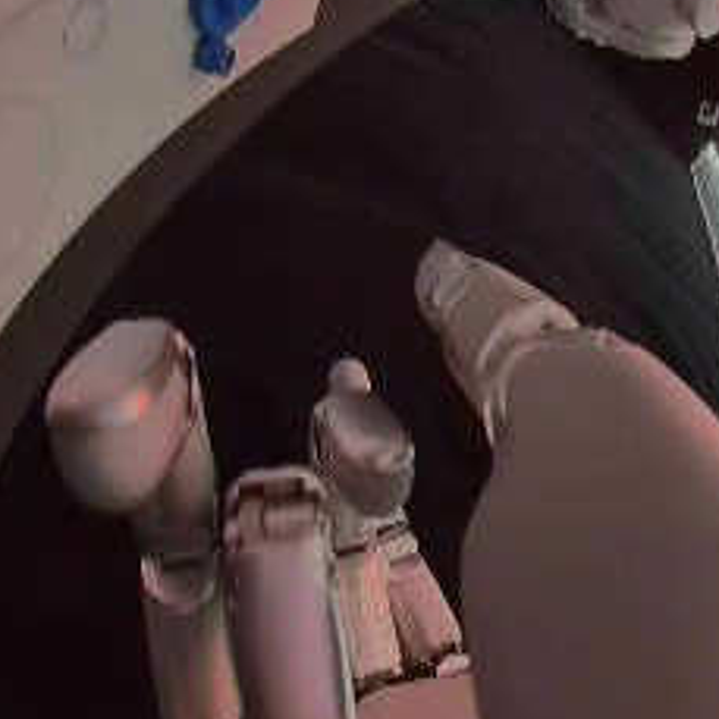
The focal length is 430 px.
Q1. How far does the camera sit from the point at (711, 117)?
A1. Close to 215.8 cm.

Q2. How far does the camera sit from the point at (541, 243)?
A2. Close to 109.0 cm.

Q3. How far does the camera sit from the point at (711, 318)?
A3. Close to 142.8 cm.

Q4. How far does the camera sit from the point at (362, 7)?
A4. Close to 48.5 cm.

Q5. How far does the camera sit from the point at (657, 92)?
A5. Close to 226.7 cm.

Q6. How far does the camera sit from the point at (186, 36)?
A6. Close to 22.7 cm.

